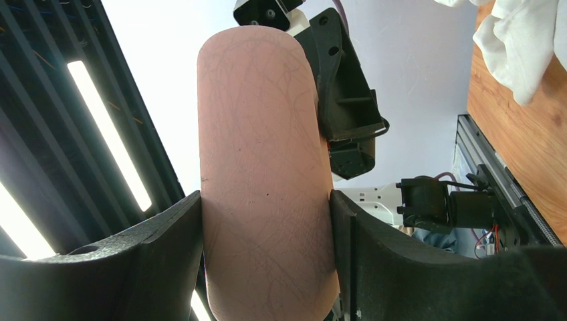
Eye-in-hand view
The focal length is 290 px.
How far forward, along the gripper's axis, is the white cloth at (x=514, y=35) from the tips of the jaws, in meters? I'd say 0.195 meters.
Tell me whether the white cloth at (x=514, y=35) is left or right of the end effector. Right, that's it.
